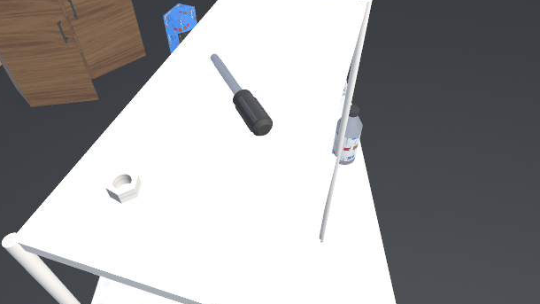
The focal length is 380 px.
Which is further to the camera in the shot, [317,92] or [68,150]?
[68,150]

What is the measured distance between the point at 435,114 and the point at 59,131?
6.718 ft

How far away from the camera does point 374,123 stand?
2.08 meters

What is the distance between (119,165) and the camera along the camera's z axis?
0.28 metres

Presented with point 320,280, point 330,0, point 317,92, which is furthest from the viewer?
point 320,280

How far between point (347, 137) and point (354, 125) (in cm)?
3.7

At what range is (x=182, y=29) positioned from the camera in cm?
122.2

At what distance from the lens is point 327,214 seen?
0.78 m

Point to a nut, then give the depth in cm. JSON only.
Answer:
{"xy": [123, 180], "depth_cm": 26.4}

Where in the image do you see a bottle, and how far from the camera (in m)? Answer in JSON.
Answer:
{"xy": [350, 136], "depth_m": 0.941}

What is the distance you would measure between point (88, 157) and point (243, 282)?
0.503 ft

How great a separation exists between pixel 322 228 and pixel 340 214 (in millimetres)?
108

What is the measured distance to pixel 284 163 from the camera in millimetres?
280

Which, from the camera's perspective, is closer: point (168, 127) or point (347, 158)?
point (168, 127)

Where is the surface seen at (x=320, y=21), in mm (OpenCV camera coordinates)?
(55, -143, 420)

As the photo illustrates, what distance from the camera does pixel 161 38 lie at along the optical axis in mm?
2669

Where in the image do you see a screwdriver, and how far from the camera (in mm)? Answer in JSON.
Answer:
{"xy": [245, 102], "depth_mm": 301}

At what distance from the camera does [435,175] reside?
1845mm

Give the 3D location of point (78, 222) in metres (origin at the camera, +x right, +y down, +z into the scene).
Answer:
(-0.123, 0.045, 0.246)

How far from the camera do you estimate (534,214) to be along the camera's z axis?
1.70 metres
